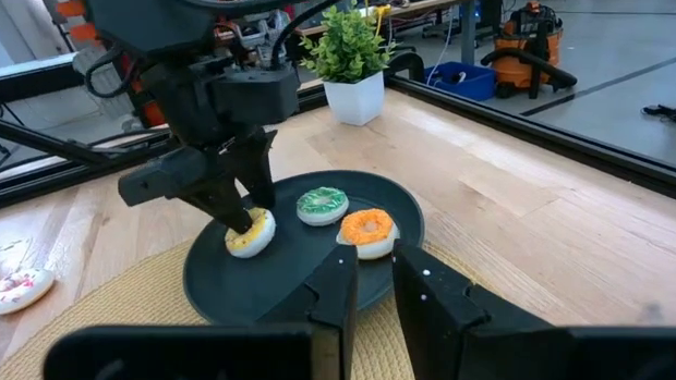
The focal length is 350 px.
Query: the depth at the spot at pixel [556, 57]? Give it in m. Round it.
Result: 2.44m
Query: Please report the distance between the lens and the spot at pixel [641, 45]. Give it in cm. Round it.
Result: 306cm
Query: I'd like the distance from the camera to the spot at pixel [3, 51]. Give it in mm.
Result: 3378mm
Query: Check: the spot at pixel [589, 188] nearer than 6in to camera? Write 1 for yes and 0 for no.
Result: 0
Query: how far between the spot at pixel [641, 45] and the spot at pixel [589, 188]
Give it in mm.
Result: 3874mm
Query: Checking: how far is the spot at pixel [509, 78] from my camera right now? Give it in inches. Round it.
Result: 98in
